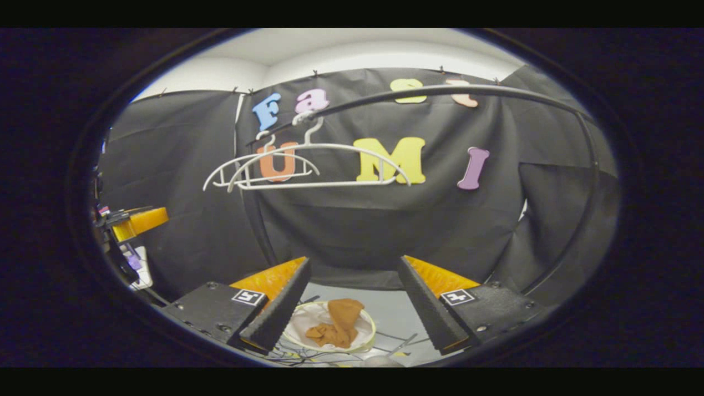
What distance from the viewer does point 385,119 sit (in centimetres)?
70.9

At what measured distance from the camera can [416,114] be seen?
0.656m

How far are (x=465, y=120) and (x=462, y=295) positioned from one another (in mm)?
882

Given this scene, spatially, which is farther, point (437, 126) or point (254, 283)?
point (437, 126)

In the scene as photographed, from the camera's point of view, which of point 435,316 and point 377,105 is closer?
point 435,316

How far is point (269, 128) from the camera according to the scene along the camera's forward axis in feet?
2.918

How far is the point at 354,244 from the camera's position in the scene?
103.1 cm

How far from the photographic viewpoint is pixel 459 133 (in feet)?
2.026

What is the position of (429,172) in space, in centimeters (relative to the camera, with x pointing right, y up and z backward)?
(36.9, 14.5, -74.0)

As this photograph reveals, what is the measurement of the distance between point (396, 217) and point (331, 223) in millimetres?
396

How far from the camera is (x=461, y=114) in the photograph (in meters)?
0.573

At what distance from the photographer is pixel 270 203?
3.668 ft

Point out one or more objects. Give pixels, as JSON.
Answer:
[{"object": "orange-brown garment", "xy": [337, 326]}, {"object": "black rail", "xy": [497, 90]}, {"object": "round white laundry hamper", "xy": [368, 335]}]

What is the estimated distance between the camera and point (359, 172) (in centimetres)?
84.7

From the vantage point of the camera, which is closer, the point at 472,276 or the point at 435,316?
the point at 435,316

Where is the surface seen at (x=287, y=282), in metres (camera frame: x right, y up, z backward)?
(-0.045, -0.065, -0.096)

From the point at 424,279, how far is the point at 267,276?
0.382ft

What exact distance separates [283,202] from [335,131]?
0.628 m
